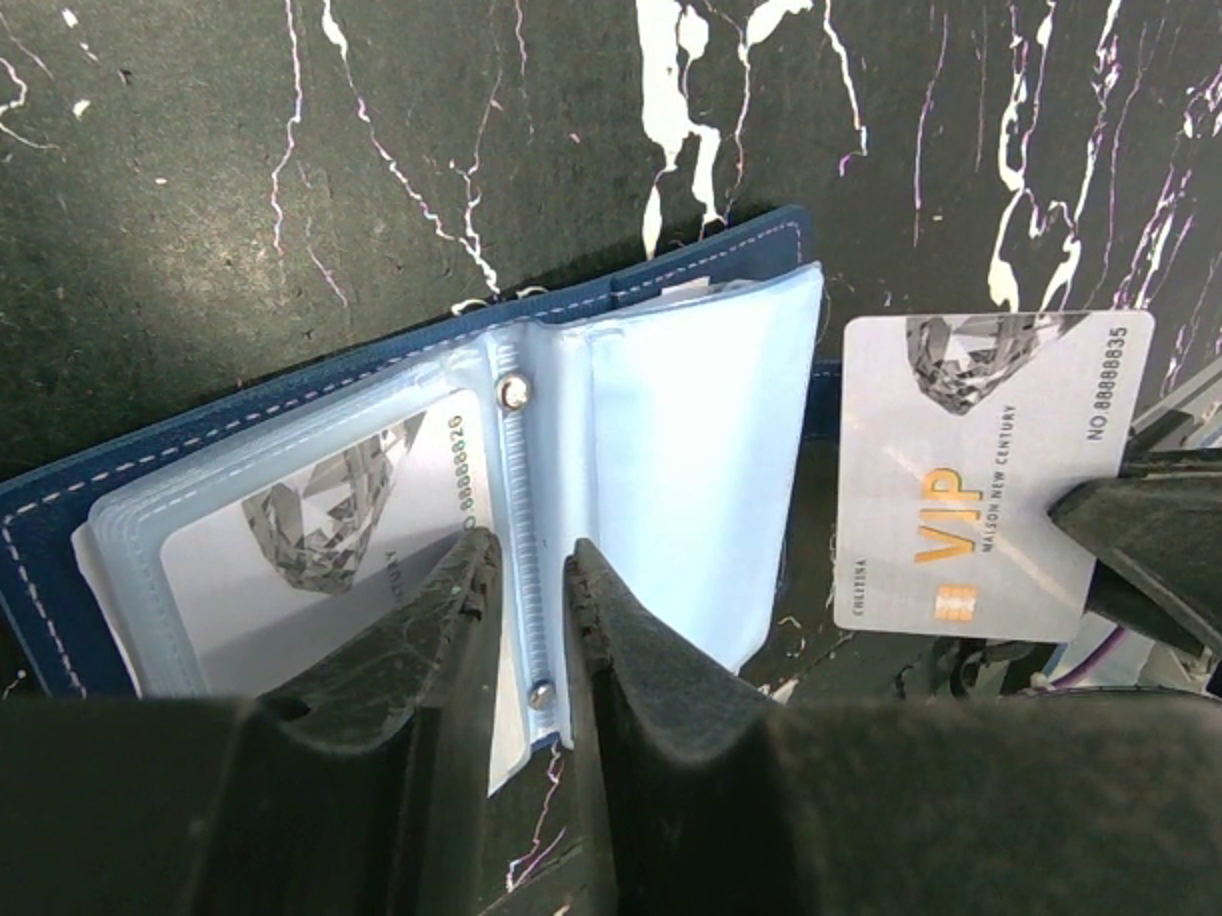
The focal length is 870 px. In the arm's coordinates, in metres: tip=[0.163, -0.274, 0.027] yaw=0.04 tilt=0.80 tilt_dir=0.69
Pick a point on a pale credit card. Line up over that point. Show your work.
Pale credit card: at (989, 397)
Where the gripper would land: (507, 533)
Gap right in the picture ≈ 0.090 m
Gap up in the picture ≈ 0.016 m
Picture right, in the arm's axes = (cos(yaw), sin(yaw)) = (cos(0.04), sin(0.04)) = (0.999, 0.040)
Picture up, in the arm's axes = (-sin(yaw), cos(yaw)) = (-0.040, 0.999)
Move = gap right × picture right + gap up × picture up = 0.090 × (0.999, 0.040) + 0.016 × (-0.040, 0.999) = (0.089, 0.020) m
New position = tip + move = (0.163, -0.274) + (0.089, 0.020) = (0.252, -0.254) m
Distance to move = √(0.089² + 0.020²) = 0.091 m
Lined up before moving (within 0.02 m)? 0.091 ≥ 0.02, so no
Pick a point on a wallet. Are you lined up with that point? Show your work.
Wallet: at (583, 415)
Where the gripper would land: (507, 533)
Gap right in the picture ≈ 0.010 m
Gap up in the picture ≈ 0.023 m
Picture right, in the arm's axes = (cos(yaw), sin(yaw)) = (cos(0.04), sin(0.04)) = (0.999, 0.040)
Picture up, in the arm's axes = (-sin(yaw), cos(yaw)) = (-0.040, 0.999)
Move = gap right × picture right + gap up × picture up = 0.010 × (0.999, 0.040) + 0.023 × (-0.040, 0.999) = (0.009, 0.023) m
New position = tip + move = (0.163, -0.274) + (0.009, 0.023) = (0.172, -0.251) m
Distance to move = √(0.009² + 0.023²) = 0.025 m
Lined up (within 0.02 m)? 0.025 ≥ 0.02, so no
